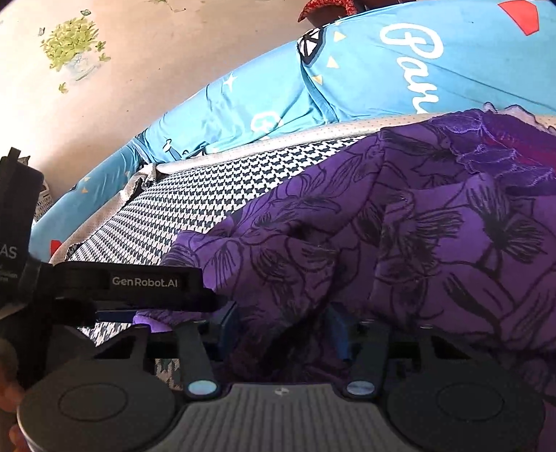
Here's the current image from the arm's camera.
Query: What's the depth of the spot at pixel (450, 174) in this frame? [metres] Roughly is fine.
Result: Estimated at 0.19 m.
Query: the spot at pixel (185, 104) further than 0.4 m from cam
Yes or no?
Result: yes
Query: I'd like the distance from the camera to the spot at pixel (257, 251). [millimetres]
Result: Approximately 194 mm.
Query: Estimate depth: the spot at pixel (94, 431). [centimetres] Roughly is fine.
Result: Roughly 3 cm.
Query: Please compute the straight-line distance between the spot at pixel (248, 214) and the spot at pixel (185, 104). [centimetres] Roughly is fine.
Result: Approximately 49 cm.
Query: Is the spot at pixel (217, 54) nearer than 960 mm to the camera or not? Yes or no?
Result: no
